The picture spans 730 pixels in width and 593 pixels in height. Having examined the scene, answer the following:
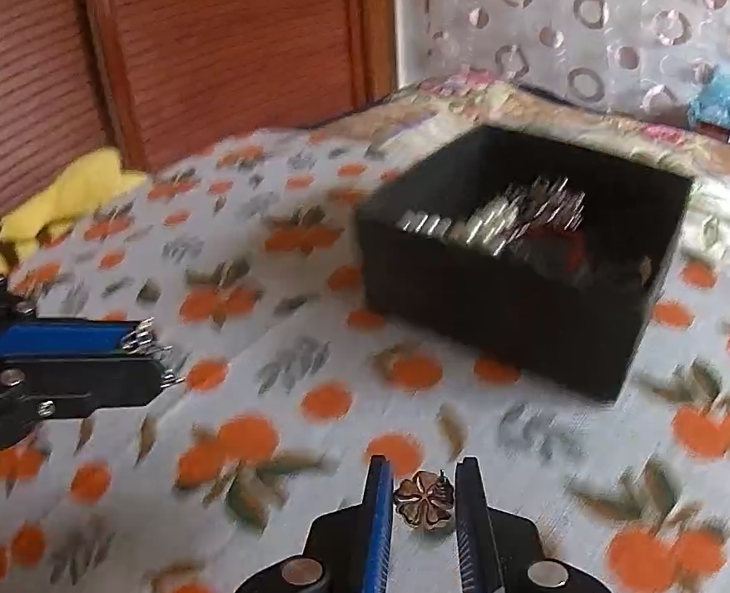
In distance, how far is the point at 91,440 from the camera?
20.7 cm

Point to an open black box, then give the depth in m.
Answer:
(494,319), 0.200 m

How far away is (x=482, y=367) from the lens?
8.44 inches

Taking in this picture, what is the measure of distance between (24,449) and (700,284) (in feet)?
1.198

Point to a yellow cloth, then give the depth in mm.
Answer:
(67,195), 607 mm

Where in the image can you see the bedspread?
(717, 452)

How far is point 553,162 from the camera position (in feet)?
0.889

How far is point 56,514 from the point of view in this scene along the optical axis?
176 millimetres

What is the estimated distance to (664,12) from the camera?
4.790ft

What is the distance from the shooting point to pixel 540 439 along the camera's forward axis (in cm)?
18.1

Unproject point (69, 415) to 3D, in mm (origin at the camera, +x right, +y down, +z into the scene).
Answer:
(-88, 32, 130)

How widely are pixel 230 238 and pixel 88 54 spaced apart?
740mm

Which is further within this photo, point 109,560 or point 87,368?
point 109,560

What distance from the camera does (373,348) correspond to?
232mm

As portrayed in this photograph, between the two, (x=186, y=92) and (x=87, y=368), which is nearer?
(x=87, y=368)

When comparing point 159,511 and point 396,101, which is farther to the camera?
point 396,101

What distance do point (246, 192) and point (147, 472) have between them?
0.780ft

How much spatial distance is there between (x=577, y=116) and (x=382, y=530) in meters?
1.382

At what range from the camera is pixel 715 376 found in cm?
19.0

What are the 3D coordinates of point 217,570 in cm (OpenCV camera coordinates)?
(-5.4, 9.3, 15.5)
